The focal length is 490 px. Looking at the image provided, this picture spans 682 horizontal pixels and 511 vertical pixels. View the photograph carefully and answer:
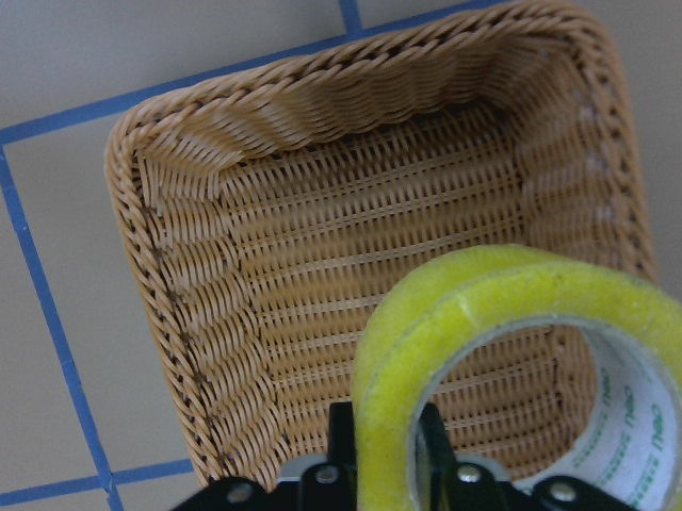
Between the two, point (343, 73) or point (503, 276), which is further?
point (343, 73)

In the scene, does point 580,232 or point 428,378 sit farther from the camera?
point 580,232

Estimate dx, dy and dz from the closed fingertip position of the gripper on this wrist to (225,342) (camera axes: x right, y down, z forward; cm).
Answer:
(-8.1, -0.8, 12.3)

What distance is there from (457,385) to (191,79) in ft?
0.817

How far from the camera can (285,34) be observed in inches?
11.48

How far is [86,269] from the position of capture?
0.328 metres

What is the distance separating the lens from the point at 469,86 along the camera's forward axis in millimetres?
265

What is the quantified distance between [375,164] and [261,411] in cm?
16.5

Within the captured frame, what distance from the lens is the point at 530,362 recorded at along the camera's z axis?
300mm

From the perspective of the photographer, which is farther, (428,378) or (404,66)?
(404,66)

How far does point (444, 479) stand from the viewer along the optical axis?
112mm

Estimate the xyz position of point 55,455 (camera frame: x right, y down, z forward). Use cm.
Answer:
(-20.8, 14.4, 35.2)

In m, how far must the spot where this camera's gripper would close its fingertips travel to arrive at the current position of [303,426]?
0.168

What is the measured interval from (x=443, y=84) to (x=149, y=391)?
0.273 metres

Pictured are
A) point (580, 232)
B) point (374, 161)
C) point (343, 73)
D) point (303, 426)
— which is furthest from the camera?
point (303, 426)

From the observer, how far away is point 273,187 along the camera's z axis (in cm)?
29.5

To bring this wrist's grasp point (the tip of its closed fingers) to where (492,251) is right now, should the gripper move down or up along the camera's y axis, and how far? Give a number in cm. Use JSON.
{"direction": "up", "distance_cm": 5.9}

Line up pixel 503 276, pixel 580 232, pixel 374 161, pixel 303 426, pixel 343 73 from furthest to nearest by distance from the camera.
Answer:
1. pixel 303 426
2. pixel 374 161
3. pixel 580 232
4. pixel 343 73
5. pixel 503 276

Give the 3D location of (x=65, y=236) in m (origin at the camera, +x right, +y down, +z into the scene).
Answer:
(-0.185, -0.012, 0.325)

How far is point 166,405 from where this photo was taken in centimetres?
33.9

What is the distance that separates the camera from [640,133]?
268 millimetres

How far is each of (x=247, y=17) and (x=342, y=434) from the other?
25.4cm

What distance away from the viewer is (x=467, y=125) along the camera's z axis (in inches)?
11.18

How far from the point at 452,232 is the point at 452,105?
0.073 metres

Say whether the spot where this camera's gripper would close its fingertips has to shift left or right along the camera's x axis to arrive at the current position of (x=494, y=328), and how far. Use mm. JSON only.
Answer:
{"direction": "right", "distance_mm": 28}

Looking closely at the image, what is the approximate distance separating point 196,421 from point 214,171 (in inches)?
5.50

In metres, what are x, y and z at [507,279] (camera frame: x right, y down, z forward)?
(0.043, 0.007, 0.131)
